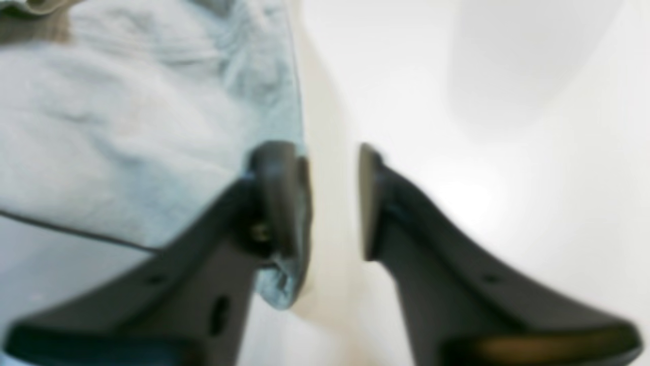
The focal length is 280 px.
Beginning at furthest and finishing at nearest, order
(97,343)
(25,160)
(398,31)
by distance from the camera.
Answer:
(398,31), (25,160), (97,343)

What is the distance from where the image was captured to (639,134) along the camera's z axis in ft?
0.661

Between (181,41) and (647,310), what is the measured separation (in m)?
0.350

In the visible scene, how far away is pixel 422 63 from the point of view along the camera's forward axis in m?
0.176

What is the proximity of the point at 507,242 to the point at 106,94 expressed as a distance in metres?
0.242

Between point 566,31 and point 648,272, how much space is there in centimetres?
18.3

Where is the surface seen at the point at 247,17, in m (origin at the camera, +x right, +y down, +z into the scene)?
(-0.039, -0.083, 0.139)

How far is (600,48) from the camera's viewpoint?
0.200m

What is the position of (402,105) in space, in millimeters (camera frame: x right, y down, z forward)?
(48, -48, 173)

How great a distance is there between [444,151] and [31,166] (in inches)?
8.57

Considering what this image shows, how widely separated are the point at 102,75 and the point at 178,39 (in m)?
0.040

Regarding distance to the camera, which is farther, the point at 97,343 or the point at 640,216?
the point at 640,216

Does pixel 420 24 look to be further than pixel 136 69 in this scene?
Yes

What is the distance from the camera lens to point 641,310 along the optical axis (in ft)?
0.635

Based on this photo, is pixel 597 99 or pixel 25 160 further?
pixel 597 99

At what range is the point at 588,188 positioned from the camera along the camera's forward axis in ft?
0.629

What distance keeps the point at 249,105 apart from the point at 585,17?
249 mm

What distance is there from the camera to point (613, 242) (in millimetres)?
193

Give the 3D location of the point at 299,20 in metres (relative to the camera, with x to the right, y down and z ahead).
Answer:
(-0.016, -0.097, 0.165)

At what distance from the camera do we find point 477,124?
180 mm

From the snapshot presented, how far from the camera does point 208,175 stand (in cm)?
13.8

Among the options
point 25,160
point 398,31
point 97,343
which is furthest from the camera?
point 398,31

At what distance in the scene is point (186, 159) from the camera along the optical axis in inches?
5.40
